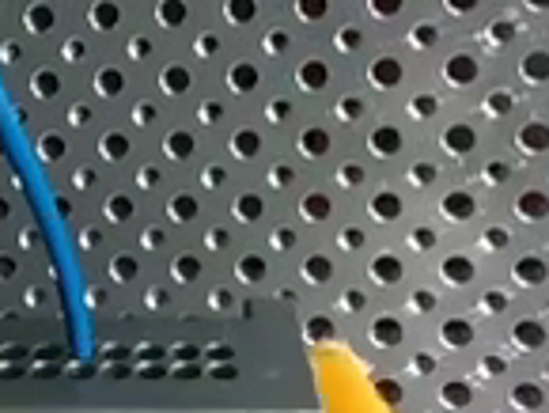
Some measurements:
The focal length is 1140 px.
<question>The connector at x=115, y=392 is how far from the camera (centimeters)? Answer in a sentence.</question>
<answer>The distance between the lens and the connector at x=115, y=392 is 11.3 cm.</answer>
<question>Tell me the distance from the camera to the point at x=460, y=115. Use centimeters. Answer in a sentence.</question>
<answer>The point at x=460, y=115 has a depth from the camera of 33.5 cm.</answer>
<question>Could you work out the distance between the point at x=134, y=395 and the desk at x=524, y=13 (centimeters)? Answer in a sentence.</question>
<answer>distance from the point at x=134, y=395 to the desk at x=524, y=13 is roughly 23.8 cm</answer>
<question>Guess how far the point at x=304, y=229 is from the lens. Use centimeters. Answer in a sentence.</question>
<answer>The range from the camera to the point at x=304, y=229 is 34.9 cm.</answer>
